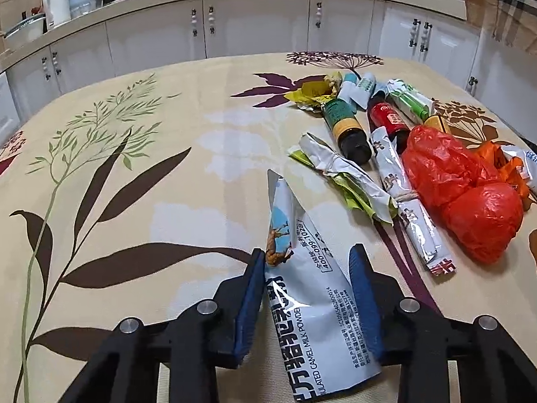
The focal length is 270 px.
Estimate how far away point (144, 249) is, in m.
0.129
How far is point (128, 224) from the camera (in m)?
0.141
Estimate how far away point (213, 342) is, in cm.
6.5
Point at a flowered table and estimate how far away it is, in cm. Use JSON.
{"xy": [128, 245], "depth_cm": 12.9}
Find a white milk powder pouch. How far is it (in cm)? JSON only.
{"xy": [304, 289], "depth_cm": 10.1}
